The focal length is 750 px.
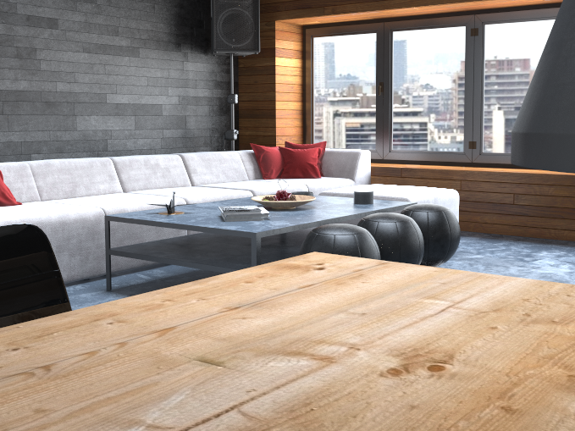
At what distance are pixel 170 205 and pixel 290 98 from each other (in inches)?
145

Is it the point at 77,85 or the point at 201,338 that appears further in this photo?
the point at 77,85

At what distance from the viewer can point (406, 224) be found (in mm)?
3938

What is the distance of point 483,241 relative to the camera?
19.4 feet

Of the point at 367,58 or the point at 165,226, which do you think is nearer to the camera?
the point at 165,226

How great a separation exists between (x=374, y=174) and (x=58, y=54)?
9.62 feet

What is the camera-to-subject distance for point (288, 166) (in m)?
6.74

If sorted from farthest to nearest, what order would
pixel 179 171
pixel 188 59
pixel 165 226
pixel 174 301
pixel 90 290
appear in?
pixel 188 59, pixel 179 171, pixel 90 290, pixel 165 226, pixel 174 301

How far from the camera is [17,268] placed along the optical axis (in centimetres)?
106

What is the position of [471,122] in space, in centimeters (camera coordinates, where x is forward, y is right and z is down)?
(679, 169, -86)

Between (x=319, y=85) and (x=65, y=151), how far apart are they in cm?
277

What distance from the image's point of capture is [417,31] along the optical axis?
23.1 ft

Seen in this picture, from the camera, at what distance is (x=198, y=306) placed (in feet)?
3.30

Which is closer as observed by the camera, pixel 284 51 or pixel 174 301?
pixel 174 301

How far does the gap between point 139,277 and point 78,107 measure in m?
2.28

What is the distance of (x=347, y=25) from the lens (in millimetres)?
7512

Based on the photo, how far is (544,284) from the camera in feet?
3.64

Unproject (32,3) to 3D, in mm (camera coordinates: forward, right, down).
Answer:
(5969, -1999, -1666)

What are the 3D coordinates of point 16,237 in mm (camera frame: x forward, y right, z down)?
(1073, -377, 30)

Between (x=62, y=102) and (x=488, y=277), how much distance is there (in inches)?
221

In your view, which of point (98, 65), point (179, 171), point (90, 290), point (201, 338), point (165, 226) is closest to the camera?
point (201, 338)

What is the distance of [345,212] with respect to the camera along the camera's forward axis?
437cm

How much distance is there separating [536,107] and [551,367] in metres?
1.21
